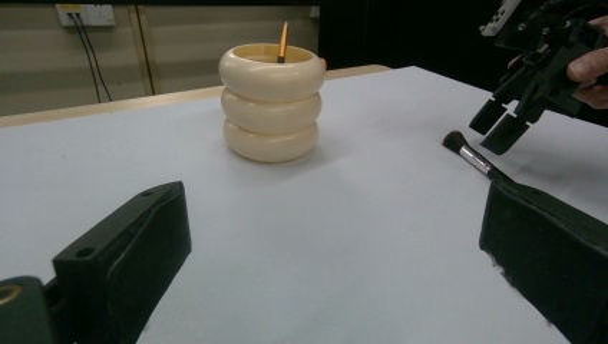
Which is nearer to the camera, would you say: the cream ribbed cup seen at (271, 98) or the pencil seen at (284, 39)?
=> the cream ribbed cup
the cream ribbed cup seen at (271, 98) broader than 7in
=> no
